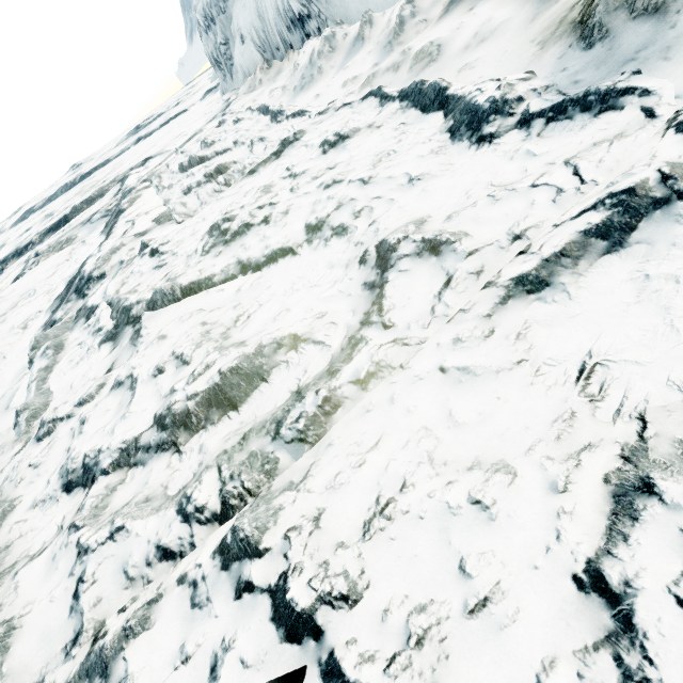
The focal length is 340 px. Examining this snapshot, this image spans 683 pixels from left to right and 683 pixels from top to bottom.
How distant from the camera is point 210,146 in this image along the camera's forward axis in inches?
395

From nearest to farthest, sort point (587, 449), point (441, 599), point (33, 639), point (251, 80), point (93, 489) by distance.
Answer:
point (441, 599) → point (587, 449) → point (33, 639) → point (93, 489) → point (251, 80)

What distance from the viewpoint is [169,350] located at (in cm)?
405

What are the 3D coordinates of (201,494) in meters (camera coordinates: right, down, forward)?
(-1.04, 1.14, 2.54)

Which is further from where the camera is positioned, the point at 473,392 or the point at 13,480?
the point at 13,480

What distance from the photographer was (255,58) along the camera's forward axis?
505 inches

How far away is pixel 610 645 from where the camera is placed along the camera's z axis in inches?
50.4

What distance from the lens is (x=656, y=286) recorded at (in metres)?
2.18

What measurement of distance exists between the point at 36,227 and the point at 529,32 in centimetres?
2092

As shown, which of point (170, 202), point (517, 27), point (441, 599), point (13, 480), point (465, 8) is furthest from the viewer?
point (170, 202)

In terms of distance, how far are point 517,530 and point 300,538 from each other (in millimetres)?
1165

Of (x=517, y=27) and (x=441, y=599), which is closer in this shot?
(x=441, y=599)

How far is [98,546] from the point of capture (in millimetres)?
2672

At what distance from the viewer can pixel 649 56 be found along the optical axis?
11.2ft

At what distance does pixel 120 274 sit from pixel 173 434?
16.1 feet

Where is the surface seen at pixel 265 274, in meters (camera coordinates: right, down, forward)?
(-1.00, -0.88, 4.49)

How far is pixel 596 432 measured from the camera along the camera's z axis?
1.83 meters

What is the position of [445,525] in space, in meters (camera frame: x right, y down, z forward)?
(0.54, 0.96, 1.77)

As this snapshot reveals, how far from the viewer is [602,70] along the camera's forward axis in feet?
12.1

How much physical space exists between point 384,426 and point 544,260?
1718 millimetres

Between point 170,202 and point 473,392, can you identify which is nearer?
point 473,392

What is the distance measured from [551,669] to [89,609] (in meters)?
2.99

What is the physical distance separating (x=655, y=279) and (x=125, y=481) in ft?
14.9
